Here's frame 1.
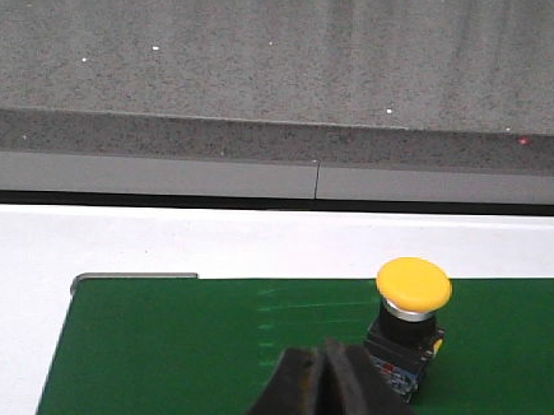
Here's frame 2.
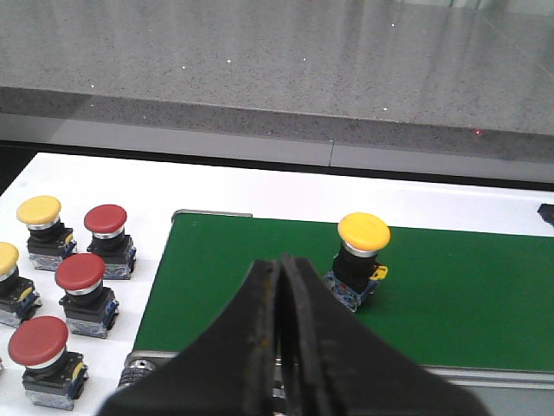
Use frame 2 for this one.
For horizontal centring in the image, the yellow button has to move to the left.
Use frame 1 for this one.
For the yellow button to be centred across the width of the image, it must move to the left.
